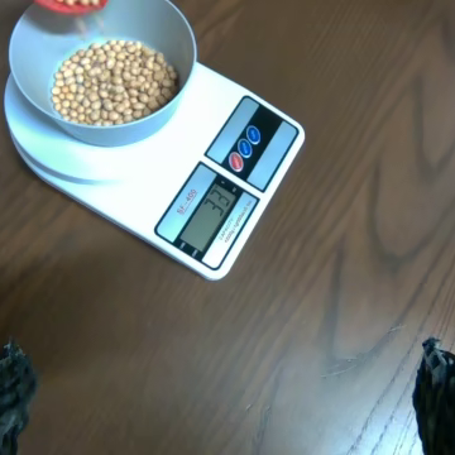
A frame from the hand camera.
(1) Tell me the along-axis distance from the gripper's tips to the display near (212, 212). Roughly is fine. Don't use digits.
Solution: two hundred fourteen millimetres
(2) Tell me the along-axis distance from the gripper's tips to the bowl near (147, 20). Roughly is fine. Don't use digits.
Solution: two hundred seventy-five millimetres
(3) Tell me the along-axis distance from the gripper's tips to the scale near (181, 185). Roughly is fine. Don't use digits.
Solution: two hundred twenty-three millimetres
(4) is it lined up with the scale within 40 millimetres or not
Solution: no
